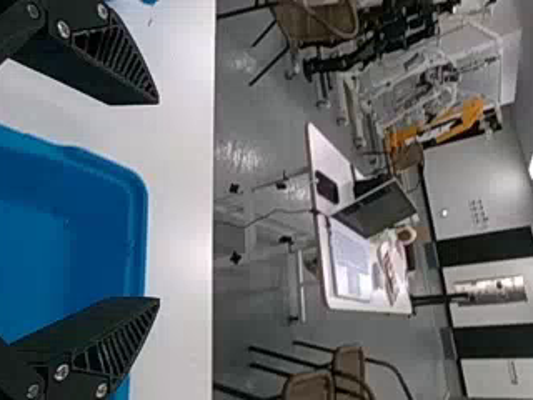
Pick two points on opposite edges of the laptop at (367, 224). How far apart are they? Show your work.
Actual span ≈ 36.3 cm
Edge pixels: (335, 287), (391, 179)
Apparent span = √((391 - 335)² + (287 - 179)²) = 122 px
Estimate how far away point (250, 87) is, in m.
2.422
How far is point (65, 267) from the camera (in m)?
0.329
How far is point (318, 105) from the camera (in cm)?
352.1
